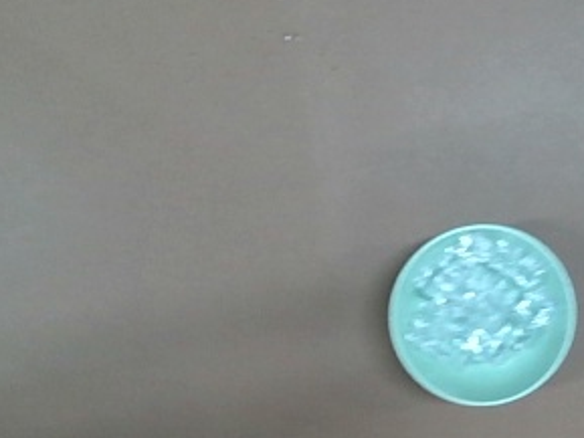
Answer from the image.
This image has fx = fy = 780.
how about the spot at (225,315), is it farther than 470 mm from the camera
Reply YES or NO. YES
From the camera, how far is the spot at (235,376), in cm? 64.1
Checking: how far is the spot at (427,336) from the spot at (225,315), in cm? 16.5
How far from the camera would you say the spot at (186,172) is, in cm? 64.1
